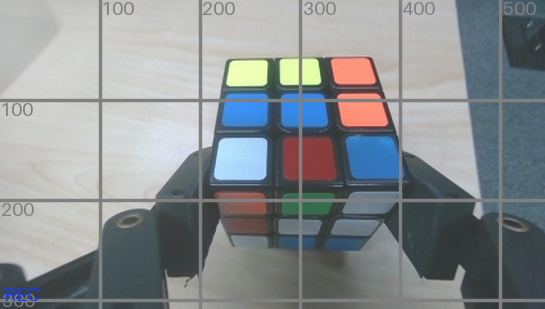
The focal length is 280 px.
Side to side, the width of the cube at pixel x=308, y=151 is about five centimetres.
